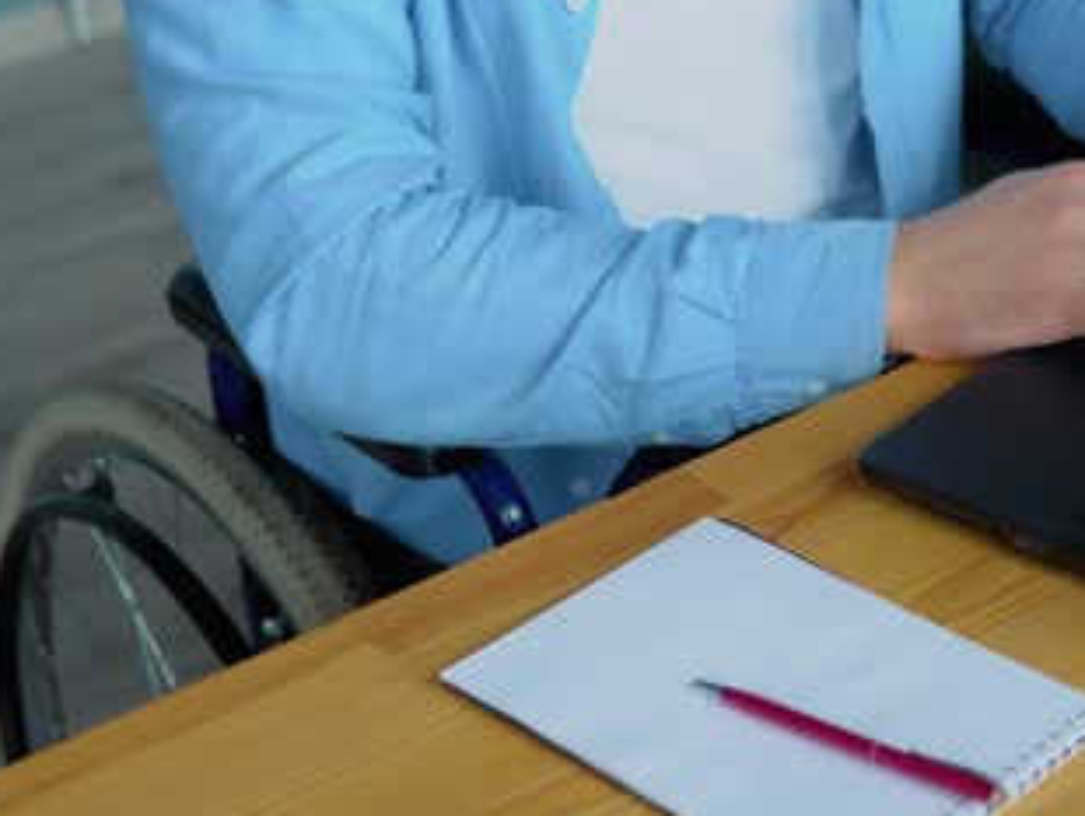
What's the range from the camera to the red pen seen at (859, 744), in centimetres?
Close to 157 cm.
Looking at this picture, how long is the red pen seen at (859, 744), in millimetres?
My estimate is 135 mm.
